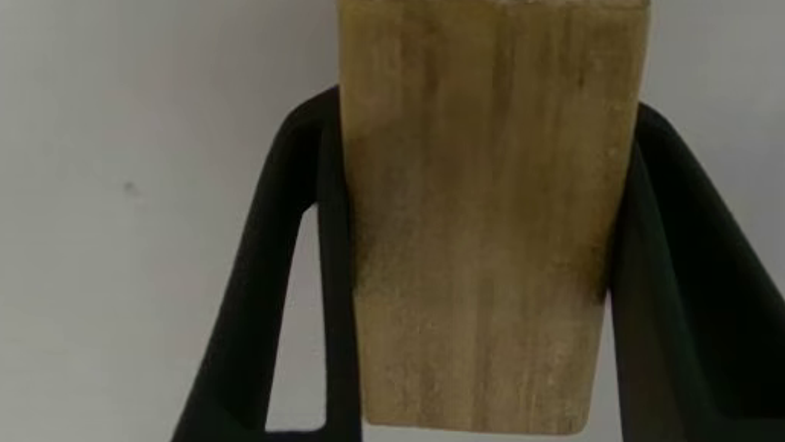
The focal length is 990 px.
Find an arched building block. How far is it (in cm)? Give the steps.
Pixel: (485, 180)
Endpoints: (343, 155), (626, 168)
Span in pixels = √((626 - 343)² + (168 - 155)²) = 283 px
Physical span ≈ 2.9 cm
Distance from the camera = focal length × physical span / span in pixels = 990 × 2.9 / 283 = 10.1 cm
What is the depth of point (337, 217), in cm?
10.0
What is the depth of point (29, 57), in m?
0.139
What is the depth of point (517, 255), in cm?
10.6
